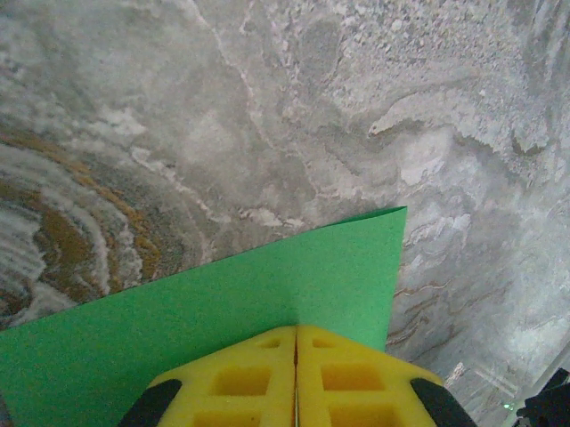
### Does the surface at [496, 178] lie beyond 200 mm of the camera? Yes or no?
no

### Does the surface at [175, 404] lie beyond 20 mm of the camera? Yes or no?
yes

### Does the surface at [118, 289] lie beyond 30 mm of the camera? Yes or no?
yes

### Does the surface at [264, 43] lie beyond 32 mm of the camera? Yes or no?
yes

